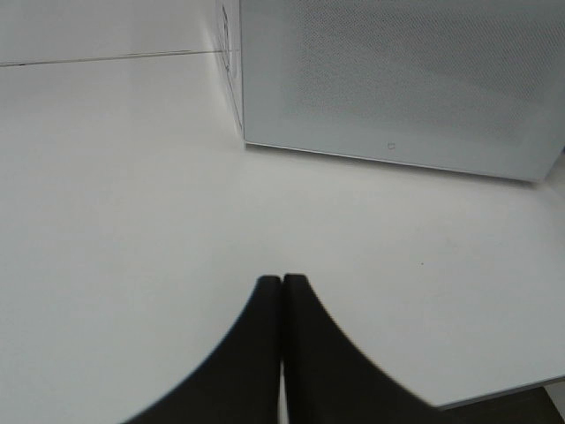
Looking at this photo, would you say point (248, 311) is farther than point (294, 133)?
No

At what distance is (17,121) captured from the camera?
514 millimetres

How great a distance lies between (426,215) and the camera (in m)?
0.450

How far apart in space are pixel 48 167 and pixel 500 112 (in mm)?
462

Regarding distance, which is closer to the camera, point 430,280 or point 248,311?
point 248,311

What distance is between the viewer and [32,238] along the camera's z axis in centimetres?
41.1

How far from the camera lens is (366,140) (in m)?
0.462

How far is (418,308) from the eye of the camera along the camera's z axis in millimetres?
382

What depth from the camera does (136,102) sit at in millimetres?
546

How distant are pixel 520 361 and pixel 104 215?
1.288ft

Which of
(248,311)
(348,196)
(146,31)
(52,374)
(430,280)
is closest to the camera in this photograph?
(248,311)

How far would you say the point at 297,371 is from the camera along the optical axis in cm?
7.9

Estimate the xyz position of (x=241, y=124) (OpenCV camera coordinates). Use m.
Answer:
(-0.044, -0.076, 0.488)

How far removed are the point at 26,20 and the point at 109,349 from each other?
0.539 meters

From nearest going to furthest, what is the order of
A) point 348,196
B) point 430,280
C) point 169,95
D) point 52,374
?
point 52,374 < point 430,280 < point 348,196 < point 169,95

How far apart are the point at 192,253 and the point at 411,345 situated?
20.8 centimetres

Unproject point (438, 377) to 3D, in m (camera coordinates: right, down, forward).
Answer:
(0.124, 0.145, 0.345)

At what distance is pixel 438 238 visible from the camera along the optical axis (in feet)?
1.418

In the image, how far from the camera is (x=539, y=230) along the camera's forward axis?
44.5 centimetres

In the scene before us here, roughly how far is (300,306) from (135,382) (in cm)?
28.7

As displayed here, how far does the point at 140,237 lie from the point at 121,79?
0.845ft

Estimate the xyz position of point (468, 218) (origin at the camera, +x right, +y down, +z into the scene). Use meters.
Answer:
(0.192, 0.027, 0.450)

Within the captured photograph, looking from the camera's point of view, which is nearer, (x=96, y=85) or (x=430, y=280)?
(x=430, y=280)
